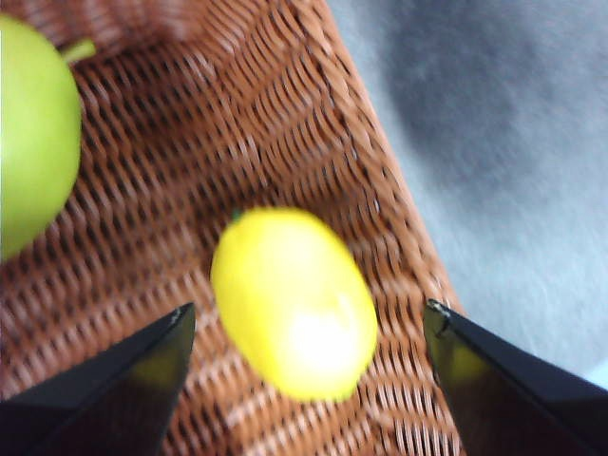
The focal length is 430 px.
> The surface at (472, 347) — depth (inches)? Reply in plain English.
The surface at (472, 347) has a depth from the camera of 4.0in.
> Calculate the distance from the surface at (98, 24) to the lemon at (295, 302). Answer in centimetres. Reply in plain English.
In the real scene, the surface at (98, 24) and the lemon at (295, 302) are separated by 14.1cm, point to point.
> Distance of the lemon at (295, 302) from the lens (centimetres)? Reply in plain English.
From the lens, the lemon at (295, 302) is about 15.2cm away.
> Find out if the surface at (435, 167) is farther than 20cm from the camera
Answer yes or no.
Yes.
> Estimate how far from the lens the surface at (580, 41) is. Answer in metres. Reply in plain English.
The surface at (580, 41) sits 0.296m from the camera.
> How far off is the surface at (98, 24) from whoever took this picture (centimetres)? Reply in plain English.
The distance between the lens and the surface at (98, 24) is 17.9cm.
